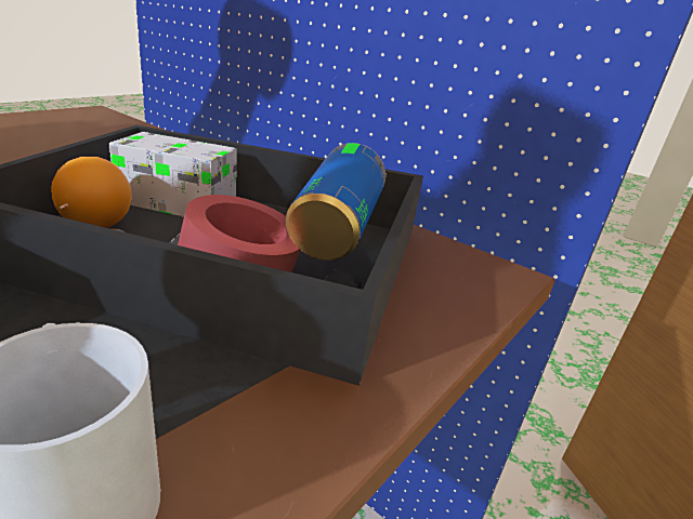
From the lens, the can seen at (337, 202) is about 38.2cm away.
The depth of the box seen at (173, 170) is 53.5cm.
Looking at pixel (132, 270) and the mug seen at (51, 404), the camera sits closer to the mug seen at (51, 404).
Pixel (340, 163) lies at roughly 43.2cm from the camera.
